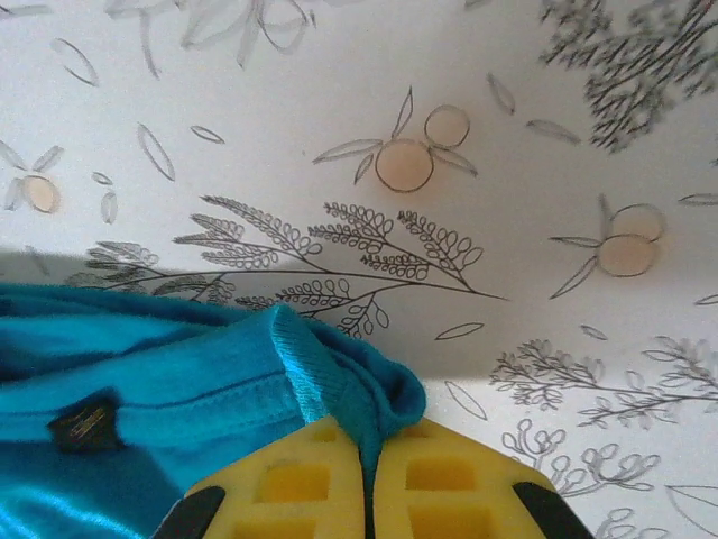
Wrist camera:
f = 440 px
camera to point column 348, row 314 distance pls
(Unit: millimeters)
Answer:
102 millimeters
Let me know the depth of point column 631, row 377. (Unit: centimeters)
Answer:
9.5 centimeters
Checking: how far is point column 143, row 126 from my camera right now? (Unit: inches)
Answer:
3.8 inches
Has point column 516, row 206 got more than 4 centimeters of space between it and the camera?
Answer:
Yep
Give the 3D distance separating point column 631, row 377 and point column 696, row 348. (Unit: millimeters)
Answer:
14 millimeters
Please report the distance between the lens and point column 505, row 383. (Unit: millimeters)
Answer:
101 millimeters
